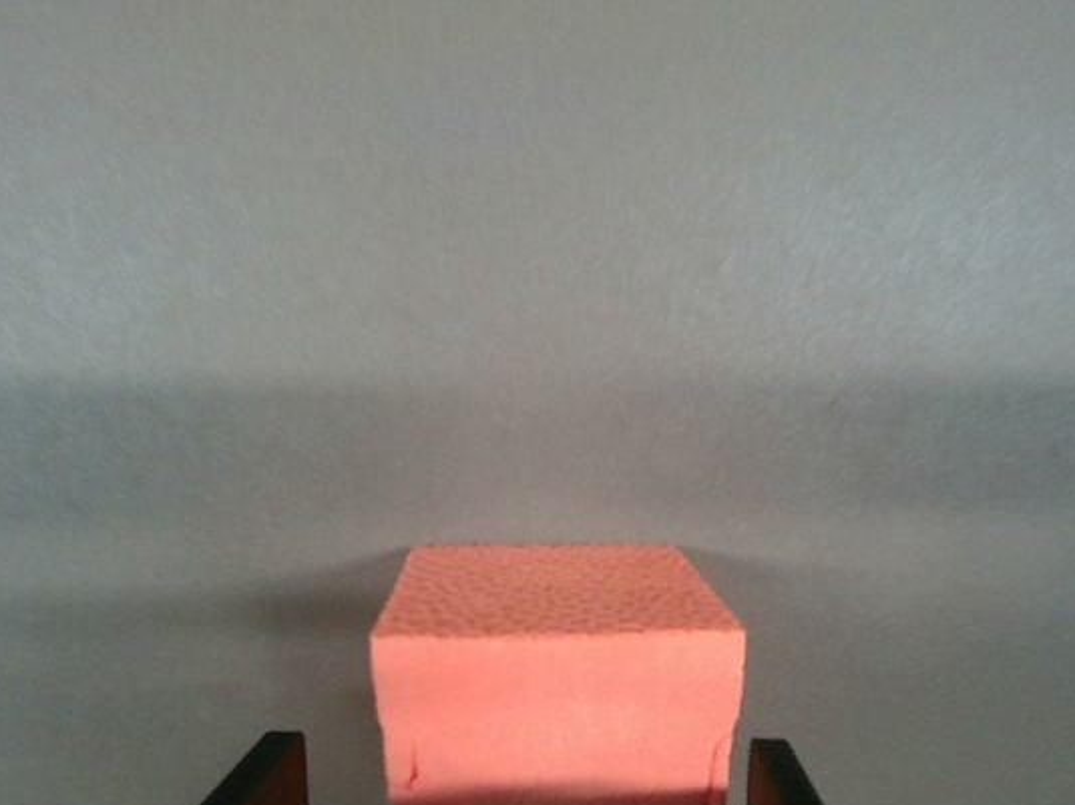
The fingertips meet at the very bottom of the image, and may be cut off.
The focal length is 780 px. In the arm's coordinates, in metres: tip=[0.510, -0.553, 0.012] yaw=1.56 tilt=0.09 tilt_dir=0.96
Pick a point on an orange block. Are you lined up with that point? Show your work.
Orange block: at (557, 681)
Spot straight below the gripper: (528, 784)
Error right in the image ≈ 0.005 m
Error up in the image ≈ 0.039 m
Image right, in the arm's axes = (cos(yaw), sin(yaw)) = (cos(1.56), sin(1.56)) = (0.011, 1.000)
Image up, in the arm's axes = (-sin(yaw), cos(yaw)) = (-1.000, 0.011)
Move = error right × image right + error up × image up = 0.005 × (0.011, 1.000) + 0.039 × (-1.000, 0.011) = (-0.039, 0.005) m
New position = tip + move = (0.510, -0.553) + (-0.039, 0.005) = (0.471, -0.548) m
Length of the move = √((-0.039)² + 0.005²) = 0.039 m
Lined up (within 0.02 m)? 0.039 ≥ 0.02, so no
